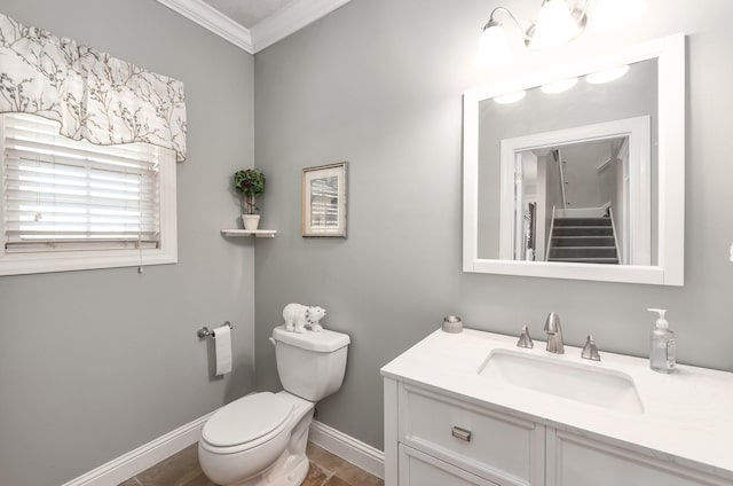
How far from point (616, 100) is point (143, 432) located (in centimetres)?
261

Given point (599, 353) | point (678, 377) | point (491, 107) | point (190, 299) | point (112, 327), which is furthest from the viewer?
point (190, 299)

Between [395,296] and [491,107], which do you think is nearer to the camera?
[491,107]

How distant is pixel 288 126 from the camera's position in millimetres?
2018

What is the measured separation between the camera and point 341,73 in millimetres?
1773

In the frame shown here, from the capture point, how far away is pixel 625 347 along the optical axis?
1.10m

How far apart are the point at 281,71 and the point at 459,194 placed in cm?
146

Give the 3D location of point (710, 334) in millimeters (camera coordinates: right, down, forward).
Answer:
(1067, 282, 986)

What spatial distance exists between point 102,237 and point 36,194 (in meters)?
0.29

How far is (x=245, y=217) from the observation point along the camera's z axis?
2061 mm

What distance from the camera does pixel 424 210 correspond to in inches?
59.2

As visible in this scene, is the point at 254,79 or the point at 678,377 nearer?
the point at 678,377

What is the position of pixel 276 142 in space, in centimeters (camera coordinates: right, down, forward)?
(-59, -66, 208)

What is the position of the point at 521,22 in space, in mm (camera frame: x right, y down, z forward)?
(613, -871, 1257)

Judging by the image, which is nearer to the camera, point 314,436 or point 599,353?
point 599,353

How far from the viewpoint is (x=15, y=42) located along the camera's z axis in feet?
4.09

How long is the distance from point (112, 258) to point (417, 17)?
189cm

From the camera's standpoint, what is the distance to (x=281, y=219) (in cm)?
208

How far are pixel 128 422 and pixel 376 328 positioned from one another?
1.36m

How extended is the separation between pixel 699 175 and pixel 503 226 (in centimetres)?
59

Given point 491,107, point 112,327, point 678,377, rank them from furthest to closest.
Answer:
point 112,327 → point 491,107 → point 678,377

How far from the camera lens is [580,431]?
71 cm

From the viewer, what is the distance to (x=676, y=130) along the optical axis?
1.00 metres
